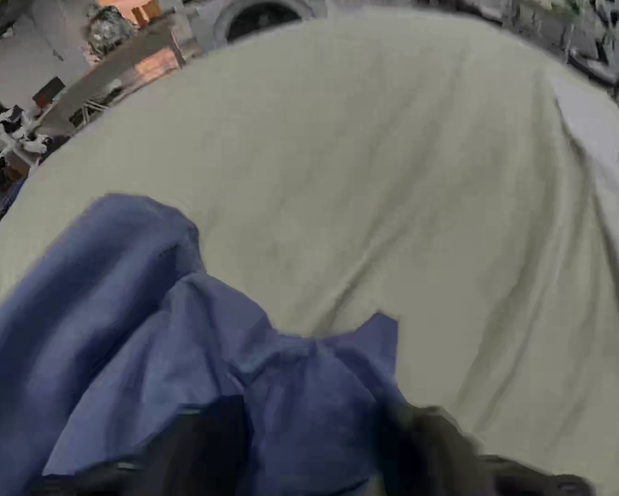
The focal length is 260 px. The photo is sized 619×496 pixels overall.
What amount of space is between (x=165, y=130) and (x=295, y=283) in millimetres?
294

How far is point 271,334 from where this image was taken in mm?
129

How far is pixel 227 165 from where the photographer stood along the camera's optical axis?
21.1cm

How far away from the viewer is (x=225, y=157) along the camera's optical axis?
218 millimetres

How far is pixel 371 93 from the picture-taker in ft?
0.755

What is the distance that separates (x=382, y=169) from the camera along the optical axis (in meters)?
0.171

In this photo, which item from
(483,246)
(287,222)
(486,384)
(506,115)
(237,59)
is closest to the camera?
(486,384)

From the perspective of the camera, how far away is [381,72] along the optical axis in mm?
256

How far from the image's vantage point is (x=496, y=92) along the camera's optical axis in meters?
0.211

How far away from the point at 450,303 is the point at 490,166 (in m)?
0.114

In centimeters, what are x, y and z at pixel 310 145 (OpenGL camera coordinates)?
(0.1, 8.2, -20.0)

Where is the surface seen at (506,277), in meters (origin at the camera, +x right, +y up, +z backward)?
(0.107, -0.012, -0.115)

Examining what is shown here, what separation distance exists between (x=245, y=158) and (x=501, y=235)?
0.645ft

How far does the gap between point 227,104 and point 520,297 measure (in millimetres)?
335

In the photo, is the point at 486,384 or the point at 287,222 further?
the point at 287,222

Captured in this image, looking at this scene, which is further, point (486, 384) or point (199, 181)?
point (199, 181)

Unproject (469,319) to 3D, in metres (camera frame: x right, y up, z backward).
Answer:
(0.079, -0.033, -0.110)

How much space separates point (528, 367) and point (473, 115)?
0.210m

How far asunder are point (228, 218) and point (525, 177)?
0.719ft

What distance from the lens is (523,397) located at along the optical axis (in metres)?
0.082

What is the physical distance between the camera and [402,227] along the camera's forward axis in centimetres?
14.5

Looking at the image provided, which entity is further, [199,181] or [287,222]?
[199,181]

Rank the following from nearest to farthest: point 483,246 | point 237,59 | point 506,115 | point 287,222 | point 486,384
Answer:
point 486,384 < point 483,246 < point 287,222 < point 506,115 < point 237,59
